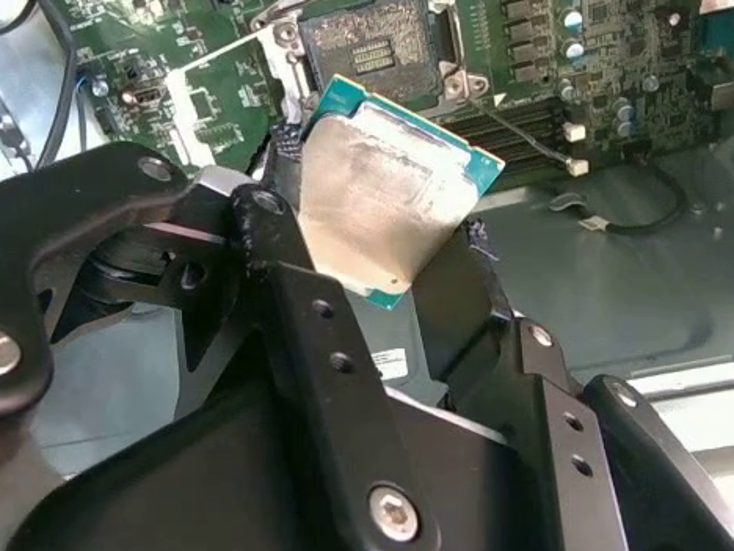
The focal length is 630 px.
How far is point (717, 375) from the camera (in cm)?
20.9
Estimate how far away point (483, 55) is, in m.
0.296
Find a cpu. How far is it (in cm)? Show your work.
Location: (380, 193)
Opposite edges: (300, 158), (448, 236)
Size in the image = √((448 - 300)² + (236 - 158)²) = 167 px
True size ≈ 4.1 cm
Depth = focal length × true size / size in the image = 630 × 4.1 / 167 = 15.5 cm
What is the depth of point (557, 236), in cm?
30.5
